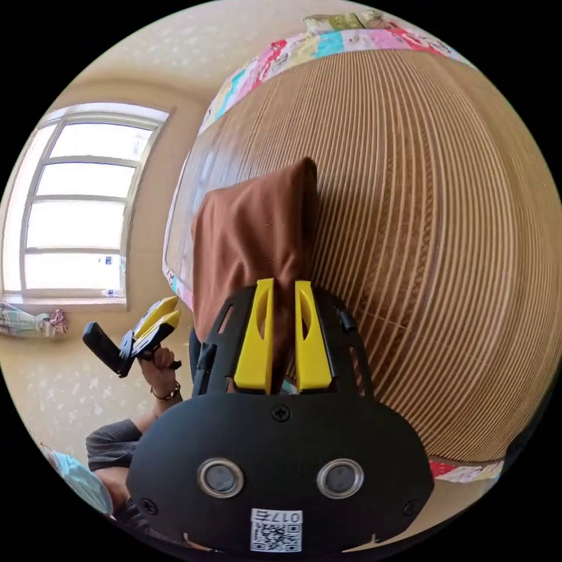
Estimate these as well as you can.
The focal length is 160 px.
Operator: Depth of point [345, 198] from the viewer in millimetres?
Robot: ~170 mm
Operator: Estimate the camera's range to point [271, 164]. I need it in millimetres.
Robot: ~256 mm
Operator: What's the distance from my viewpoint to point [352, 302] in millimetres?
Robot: ~165 mm
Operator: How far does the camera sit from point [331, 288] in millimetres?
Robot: ~183 mm
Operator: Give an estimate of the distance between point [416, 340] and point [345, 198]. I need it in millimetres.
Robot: ~174 mm
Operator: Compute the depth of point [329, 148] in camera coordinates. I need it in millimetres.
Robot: ~178 mm
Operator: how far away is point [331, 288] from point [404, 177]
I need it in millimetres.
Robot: ~155 mm
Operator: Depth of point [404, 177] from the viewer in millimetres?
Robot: ~119 mm
